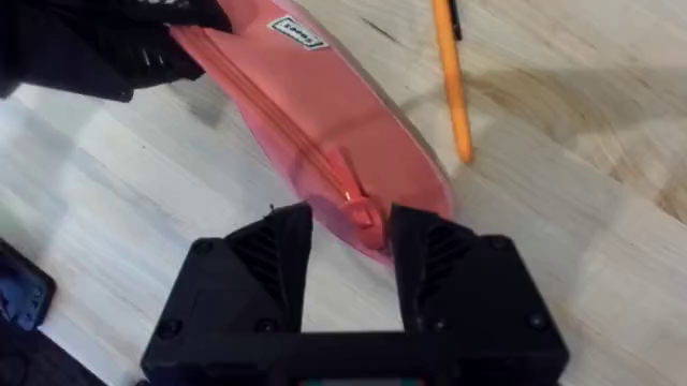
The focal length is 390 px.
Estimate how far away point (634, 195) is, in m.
0.26
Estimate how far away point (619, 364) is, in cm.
28.1
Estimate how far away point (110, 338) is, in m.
0.41
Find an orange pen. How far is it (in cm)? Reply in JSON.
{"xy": [447, 32], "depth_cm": 25.8}
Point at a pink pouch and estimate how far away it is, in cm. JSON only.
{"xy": [339, 146], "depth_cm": 21.0}
